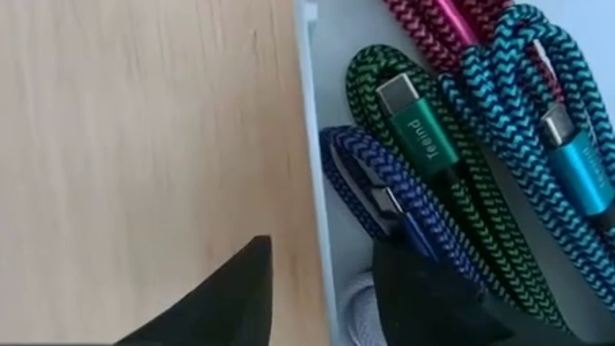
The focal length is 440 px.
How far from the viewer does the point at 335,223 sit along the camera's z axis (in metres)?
0.12

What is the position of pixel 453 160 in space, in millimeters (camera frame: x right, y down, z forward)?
(38, -3, 118)

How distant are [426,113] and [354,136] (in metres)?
0.02

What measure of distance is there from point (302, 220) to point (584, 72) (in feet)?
0.26

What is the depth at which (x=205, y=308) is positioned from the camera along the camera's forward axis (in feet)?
0.22

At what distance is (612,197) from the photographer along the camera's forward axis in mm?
111

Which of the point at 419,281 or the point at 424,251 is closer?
the point at 419,281

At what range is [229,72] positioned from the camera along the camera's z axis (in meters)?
0.12

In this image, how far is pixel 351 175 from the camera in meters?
0.12

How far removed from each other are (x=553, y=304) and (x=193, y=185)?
4.26 inches

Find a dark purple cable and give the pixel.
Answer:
(378, 194)

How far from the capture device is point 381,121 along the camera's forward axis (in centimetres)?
12.0

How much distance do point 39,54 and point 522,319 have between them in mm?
129

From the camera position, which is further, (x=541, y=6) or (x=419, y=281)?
(x=541, y=6)

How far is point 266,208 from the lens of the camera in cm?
12.5

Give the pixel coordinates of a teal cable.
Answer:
[573, 174]

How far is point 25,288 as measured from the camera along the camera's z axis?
12.2 centimetres

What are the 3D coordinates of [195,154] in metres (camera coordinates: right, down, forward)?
(-0.032, -0.005, 0.123)

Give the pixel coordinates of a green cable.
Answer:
(468,187)

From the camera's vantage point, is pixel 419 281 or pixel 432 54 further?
pixel 432 54
